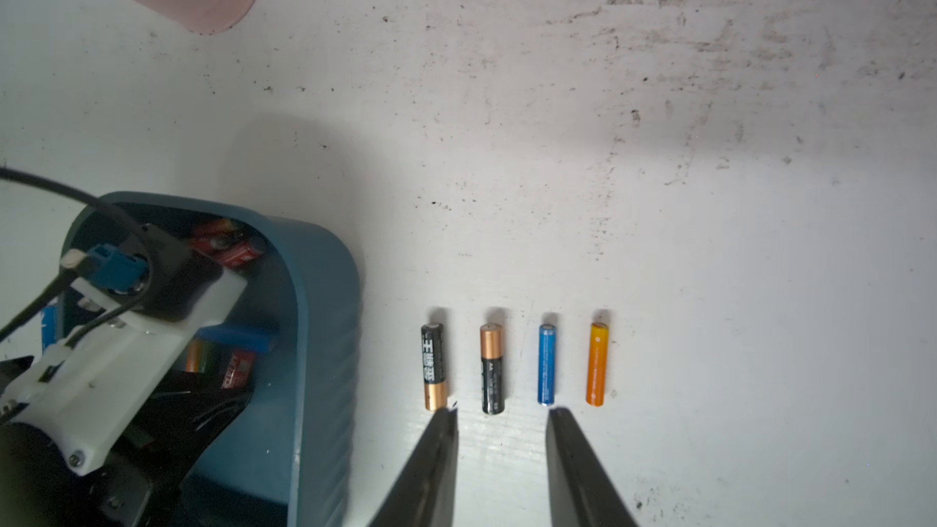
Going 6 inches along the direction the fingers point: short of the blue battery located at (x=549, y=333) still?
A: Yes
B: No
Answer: B
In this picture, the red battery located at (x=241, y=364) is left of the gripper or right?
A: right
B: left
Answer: B
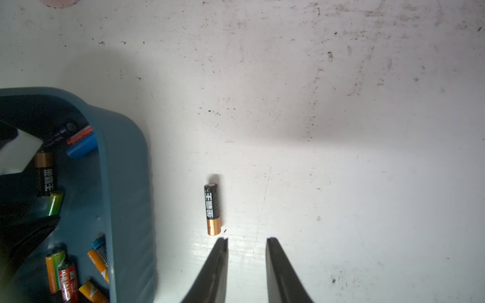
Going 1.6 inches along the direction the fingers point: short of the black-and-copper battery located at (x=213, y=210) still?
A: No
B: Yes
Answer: B
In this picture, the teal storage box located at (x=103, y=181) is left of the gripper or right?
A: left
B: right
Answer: A
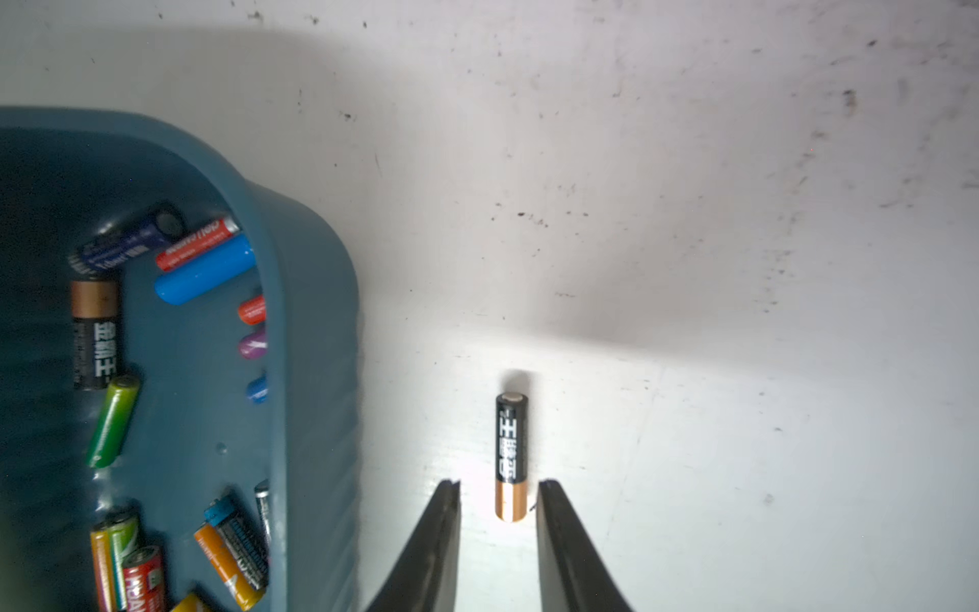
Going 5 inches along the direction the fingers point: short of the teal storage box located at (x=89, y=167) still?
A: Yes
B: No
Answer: B
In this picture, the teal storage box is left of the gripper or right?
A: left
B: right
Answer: A
